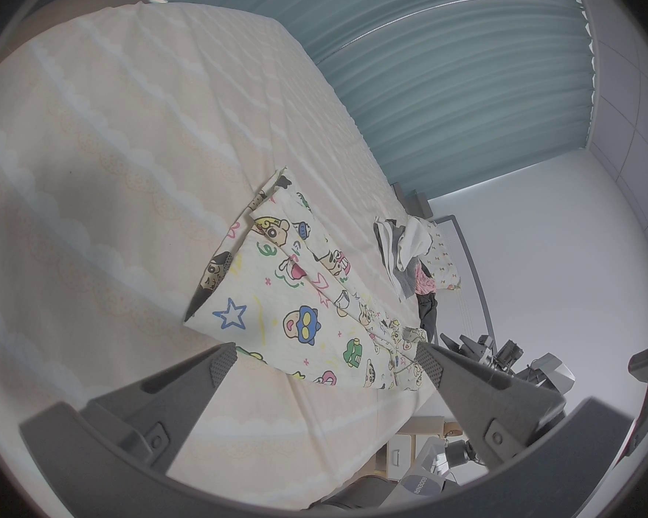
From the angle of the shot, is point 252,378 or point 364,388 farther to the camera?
point 364,388

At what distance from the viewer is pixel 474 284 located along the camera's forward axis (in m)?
1.290

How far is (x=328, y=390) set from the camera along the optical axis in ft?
0.696

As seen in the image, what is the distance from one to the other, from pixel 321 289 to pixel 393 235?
45.3 cm

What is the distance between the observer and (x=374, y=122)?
3.955 feet

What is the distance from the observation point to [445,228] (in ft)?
5.397

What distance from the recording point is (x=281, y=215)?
0.176 meters

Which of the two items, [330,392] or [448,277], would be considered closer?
[330,392]

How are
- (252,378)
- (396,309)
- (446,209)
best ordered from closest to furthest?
(252,378), (396,309), (446,209)

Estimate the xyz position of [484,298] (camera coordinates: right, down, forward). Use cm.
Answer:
(124.6, 31.9, 120.2)

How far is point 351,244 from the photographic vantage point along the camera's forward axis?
394mm

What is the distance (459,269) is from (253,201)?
1.738 meters

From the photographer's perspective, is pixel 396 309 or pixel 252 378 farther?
pixel 396 309

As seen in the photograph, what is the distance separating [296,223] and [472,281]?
168.9 centimetres

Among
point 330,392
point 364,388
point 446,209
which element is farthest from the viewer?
point 446,209

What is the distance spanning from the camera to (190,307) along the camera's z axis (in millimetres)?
120

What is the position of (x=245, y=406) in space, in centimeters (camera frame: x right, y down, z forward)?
(-6.4, 12.1, 12.7)

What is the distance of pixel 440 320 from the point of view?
4.389 feet

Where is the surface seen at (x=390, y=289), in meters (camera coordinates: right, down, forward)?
(0.202, 0.095, 0.561)

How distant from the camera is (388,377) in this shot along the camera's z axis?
1.133 ft

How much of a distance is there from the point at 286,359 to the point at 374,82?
1.522 m

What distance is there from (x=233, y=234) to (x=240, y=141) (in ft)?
0.422

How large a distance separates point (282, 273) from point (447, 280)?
1.543 m
